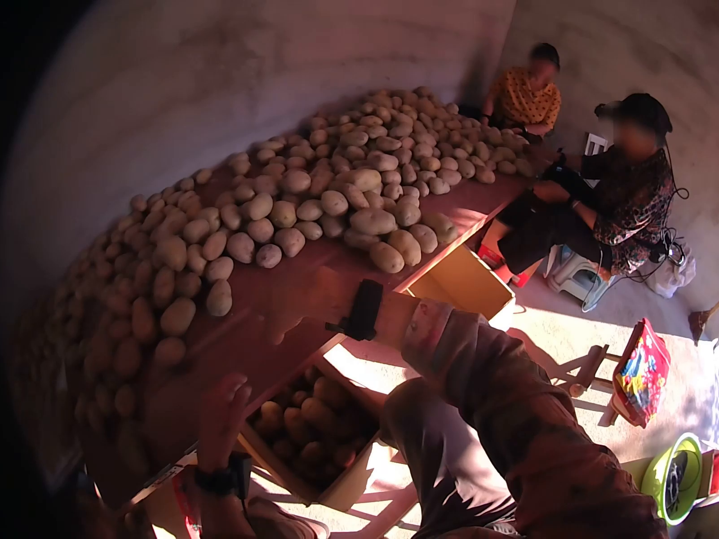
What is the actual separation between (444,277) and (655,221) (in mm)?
819

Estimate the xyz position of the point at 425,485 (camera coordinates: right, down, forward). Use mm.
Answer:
(81, 322, 310)

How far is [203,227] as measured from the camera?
0.513 metres

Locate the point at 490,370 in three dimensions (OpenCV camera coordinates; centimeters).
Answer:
(11.6, 9.2, 21.7)

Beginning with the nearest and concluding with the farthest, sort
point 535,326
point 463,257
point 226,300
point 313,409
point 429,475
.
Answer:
1. point 429,475
2. point 226,300
3. point 313,409
4. point 463,257
5. point 535,326

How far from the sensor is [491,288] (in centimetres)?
78.7

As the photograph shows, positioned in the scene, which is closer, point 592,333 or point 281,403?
point 281,403

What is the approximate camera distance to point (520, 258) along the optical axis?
85.6 cm

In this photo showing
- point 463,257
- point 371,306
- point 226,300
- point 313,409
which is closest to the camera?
point 371,306

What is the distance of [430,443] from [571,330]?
1.019 meters

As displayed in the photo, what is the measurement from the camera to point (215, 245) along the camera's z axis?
50.8 cm

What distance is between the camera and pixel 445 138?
929 mm

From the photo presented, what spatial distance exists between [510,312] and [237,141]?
104.1cm

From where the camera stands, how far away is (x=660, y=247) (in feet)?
1.747

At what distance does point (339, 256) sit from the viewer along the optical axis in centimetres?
57.5

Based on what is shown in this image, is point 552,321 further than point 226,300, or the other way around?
point 552,321

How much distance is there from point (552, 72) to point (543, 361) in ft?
5.016

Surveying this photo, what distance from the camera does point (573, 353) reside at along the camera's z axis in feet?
2.792

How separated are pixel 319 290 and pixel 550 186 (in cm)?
90.4

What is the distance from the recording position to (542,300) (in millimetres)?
1008

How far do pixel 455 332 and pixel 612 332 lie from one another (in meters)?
1.319

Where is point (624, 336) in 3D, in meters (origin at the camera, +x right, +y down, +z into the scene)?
(1.290, 0.335, 0.865)
